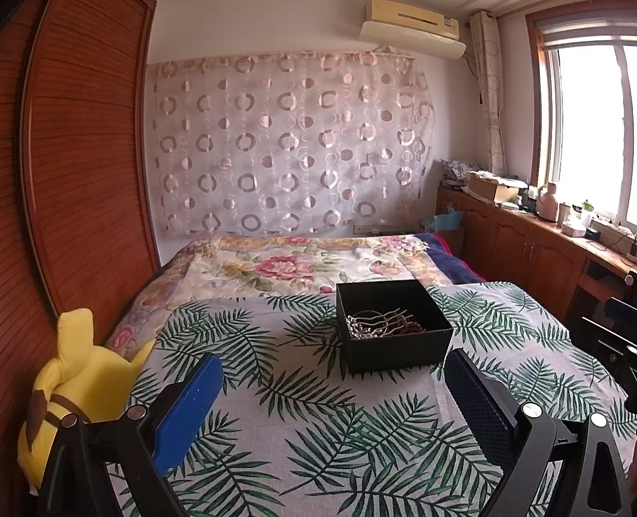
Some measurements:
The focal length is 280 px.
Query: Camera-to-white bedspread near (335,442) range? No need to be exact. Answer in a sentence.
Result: Measured from the camera, the white bedspread near (335,442) is 22 cm away.
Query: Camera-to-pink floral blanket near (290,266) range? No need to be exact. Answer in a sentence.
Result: Measured from the camera, the pink floral blanket near (290,266) is 127 cm away.
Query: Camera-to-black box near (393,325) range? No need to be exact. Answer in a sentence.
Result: Measured from the camera, the black box near (393,325) is 36 cm away.
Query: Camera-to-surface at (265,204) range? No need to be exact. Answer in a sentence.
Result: Measured from the camera, the surface at (265,204) is 214 cm away.
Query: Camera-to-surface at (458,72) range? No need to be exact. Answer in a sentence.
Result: Measured from the camera, the surface at (458,72) is 184 cm away.
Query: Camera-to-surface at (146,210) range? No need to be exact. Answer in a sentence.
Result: Measured from the camera, the surface at (146,210) is 115 cm away.
